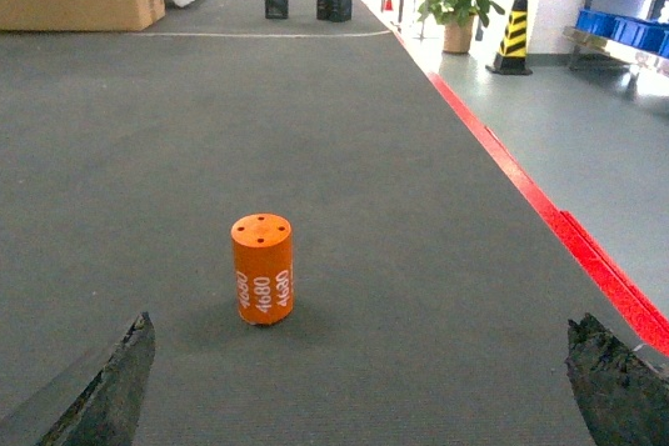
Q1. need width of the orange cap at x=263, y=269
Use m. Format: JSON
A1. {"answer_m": 0.044}

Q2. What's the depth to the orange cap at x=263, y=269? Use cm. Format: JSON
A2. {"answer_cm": 36.6}

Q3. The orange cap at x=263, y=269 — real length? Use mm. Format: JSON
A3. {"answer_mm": 87}

